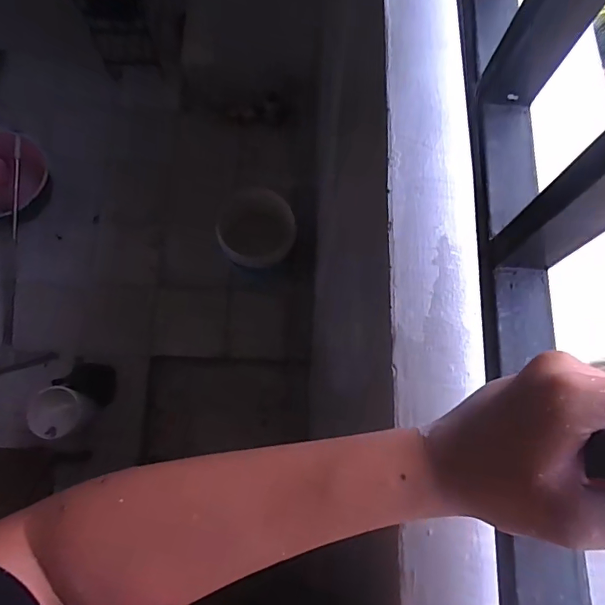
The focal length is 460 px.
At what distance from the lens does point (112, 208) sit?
2028 millimetres

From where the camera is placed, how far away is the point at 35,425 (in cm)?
153.6

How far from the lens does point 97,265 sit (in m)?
2.00

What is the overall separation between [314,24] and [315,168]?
610 mm

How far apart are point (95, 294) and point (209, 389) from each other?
76.7 cm

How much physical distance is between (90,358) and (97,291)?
0.31m

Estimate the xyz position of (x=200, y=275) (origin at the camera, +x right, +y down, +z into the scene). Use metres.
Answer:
(-0.452, -0.121, 2.025)

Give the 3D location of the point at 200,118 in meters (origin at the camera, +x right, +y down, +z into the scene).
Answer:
(-0.468, -0.848, 2.099)

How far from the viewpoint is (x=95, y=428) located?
174.3 cm

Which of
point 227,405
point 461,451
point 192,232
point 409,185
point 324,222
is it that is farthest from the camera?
point 192,232

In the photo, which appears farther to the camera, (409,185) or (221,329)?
(221,329)

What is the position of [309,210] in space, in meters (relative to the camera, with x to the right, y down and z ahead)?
(0.031, -0.392, 1.950)

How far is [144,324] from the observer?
6.261 feet

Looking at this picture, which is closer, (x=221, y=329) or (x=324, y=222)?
(x=324, y=222)

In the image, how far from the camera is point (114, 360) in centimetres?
183.9

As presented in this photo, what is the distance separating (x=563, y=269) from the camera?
1.440 feet

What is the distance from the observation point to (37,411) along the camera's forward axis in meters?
1.53

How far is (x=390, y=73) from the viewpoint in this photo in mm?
429

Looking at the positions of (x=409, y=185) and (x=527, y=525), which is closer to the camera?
(x=527, y=525)

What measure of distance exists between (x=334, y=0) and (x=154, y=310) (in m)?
1.41

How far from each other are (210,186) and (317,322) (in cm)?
80.1

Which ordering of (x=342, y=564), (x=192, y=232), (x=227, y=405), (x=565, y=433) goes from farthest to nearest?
(x=192, y=232) > (x=227, y=405) > (x=342, y=564) > (x=565, y=433)

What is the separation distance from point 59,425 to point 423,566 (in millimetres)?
1606
